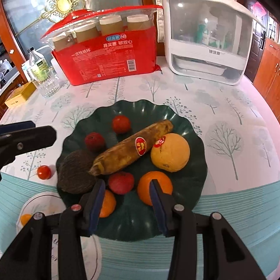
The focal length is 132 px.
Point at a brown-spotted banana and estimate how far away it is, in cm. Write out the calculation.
Position in the image: (127, 152)
Edges: (125, 138), (137, 159)
Size in pixels = sqrt((137 - 125)^2 + (159 - 138)^2) = 24 px
Physical size: about 3.3 cm
Depth = focal length * physical size / size in pixels = 132 * 3.3 / 24 = 18.1 cm
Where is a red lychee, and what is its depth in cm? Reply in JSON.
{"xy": [121, 182], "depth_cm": 16.1}
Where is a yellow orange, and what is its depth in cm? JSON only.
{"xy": [169, 152], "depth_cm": 15.9}
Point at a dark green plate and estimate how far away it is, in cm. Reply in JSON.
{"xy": [195, 178], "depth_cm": 15.9}
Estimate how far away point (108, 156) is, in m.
0.15
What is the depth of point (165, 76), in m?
0.33
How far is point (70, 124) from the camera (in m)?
0.28
